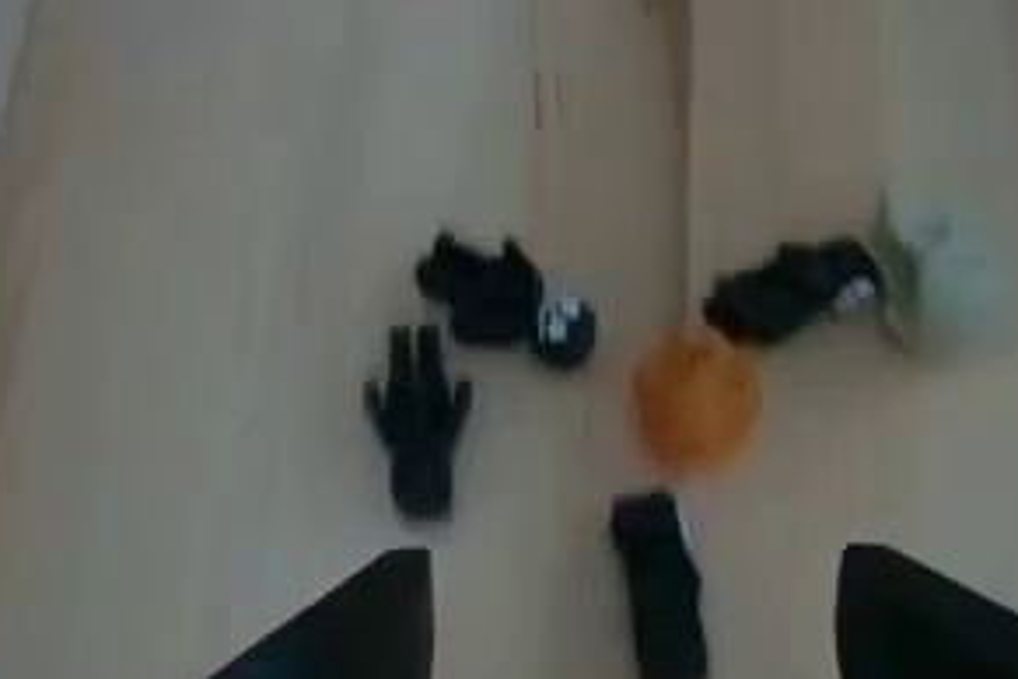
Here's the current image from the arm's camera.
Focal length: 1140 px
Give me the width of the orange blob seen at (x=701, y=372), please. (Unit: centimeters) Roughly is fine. 2 centimeters.
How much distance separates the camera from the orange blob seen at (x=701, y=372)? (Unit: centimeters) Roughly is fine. 20 centimeters.
